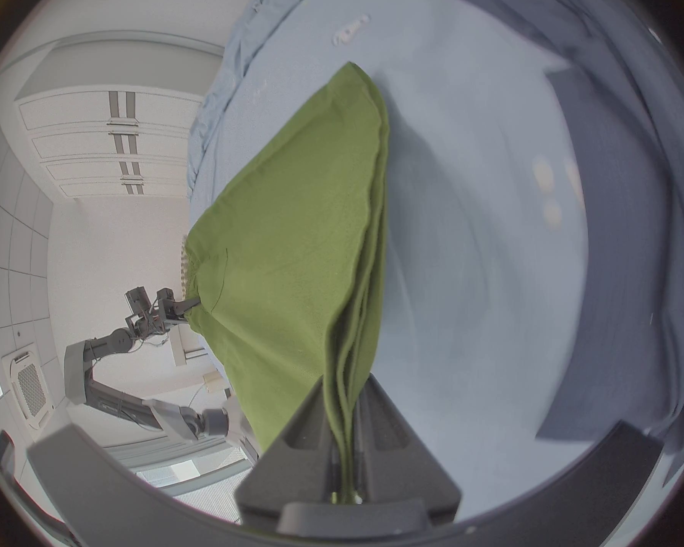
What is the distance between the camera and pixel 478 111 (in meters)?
0.075

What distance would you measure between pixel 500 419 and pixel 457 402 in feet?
0.089

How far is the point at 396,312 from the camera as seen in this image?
0.121m

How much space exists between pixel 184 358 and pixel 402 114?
3842 millimetres

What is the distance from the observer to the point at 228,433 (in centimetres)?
40.8

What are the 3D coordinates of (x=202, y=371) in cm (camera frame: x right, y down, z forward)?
(-239.4, 168.9, 275.4)

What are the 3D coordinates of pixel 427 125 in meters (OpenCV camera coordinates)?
(0.051, -0.088, 0.096)

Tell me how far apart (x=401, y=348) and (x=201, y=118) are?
3.301 ft

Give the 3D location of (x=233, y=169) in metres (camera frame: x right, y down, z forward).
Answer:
(-0.223, -0.214, 0.347)

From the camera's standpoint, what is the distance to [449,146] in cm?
9.0

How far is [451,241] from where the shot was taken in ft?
0.314

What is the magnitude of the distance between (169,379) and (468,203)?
13.007 feet

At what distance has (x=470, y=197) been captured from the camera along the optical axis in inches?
3.41

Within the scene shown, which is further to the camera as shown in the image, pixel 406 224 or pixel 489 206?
pixel 406 224

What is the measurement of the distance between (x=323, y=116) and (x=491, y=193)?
0.537 feet

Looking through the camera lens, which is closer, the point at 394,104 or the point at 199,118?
the point at 394,104

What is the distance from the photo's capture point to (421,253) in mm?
108

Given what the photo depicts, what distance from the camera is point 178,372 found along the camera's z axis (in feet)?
7.970

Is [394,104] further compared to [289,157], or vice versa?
[289,157]

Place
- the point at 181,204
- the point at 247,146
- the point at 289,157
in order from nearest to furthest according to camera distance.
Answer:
the point at 289,157
the point at 247,146
the point at 181,204

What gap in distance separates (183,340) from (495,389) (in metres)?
3.850

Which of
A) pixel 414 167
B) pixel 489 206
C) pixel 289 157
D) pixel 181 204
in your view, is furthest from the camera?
pixel 181 204

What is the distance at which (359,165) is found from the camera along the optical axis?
5.23 inches
